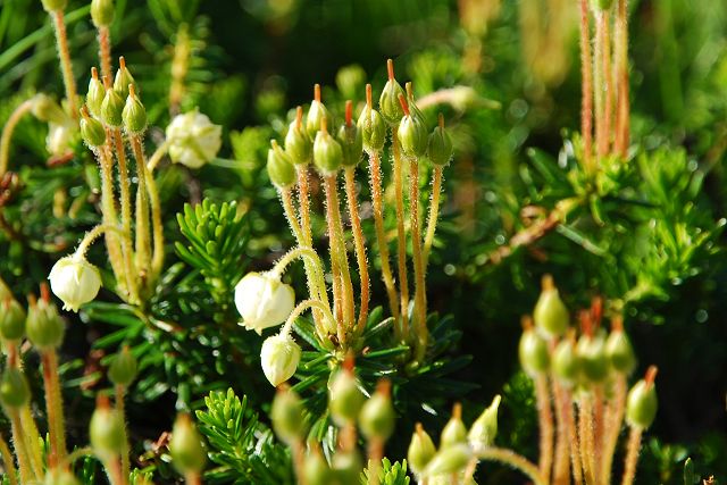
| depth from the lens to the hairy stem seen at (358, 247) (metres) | 0.160 |
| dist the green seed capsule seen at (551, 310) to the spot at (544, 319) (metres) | 0.001 |
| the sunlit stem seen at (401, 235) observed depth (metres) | 0.162 |
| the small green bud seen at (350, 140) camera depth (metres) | 0.155 |
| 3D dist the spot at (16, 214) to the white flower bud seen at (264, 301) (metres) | 0.049 |
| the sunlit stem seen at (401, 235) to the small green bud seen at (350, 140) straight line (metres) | 0.014 |
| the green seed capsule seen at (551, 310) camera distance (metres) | 0.136 |
